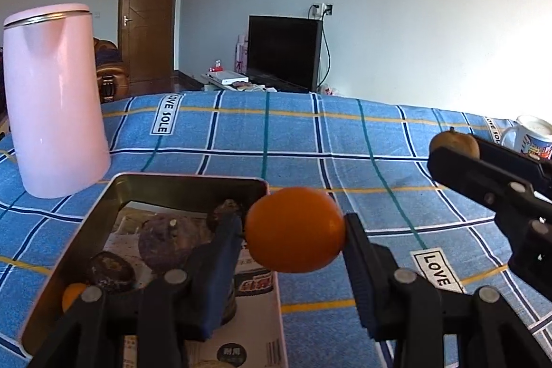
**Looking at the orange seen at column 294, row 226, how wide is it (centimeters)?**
3.7 cm

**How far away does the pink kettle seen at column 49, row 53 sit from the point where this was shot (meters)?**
0.209 m

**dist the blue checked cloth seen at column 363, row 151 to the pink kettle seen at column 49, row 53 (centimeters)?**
42.7 cm

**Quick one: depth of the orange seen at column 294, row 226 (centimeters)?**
10.1 cm

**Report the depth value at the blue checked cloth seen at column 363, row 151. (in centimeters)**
42.3 cm

